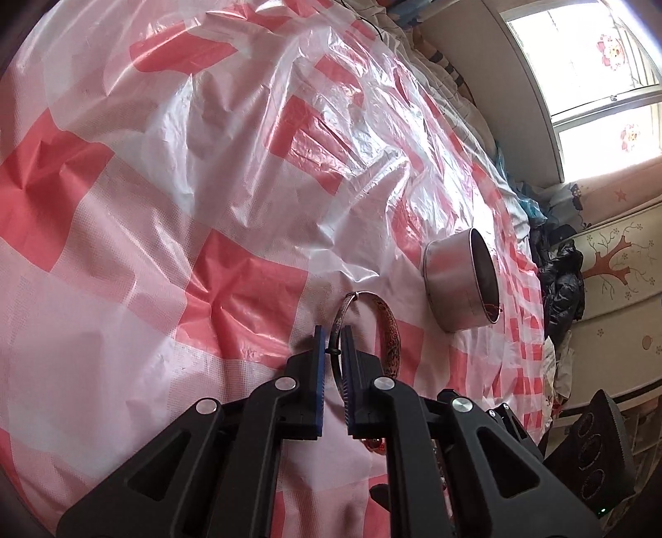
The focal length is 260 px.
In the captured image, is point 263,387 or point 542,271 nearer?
point 263,387

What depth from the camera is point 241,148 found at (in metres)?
0.110

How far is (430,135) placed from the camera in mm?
373

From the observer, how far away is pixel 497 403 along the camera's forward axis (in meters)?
0.328

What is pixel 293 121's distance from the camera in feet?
0.446

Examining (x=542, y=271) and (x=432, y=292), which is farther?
(x=542, y=271)

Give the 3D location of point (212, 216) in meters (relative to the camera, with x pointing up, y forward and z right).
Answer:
(0.023, 0.102, -0.051)

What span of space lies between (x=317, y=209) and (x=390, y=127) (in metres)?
0.172

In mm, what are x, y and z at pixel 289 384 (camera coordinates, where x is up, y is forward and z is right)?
(-39, 81, -13)

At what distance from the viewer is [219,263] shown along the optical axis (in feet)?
0.341

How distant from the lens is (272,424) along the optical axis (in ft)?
0.203

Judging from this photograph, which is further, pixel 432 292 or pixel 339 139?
pixel 432 292

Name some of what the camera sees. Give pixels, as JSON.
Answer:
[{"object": "window", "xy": [587, 62]}, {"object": "cupboard", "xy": [621, 265]}]

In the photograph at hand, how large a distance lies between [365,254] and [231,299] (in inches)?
3.56

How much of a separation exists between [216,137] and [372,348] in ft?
0.472

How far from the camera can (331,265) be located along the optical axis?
144 mm

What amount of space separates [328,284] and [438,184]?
26.8 centimetres

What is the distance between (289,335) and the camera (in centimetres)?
11.6
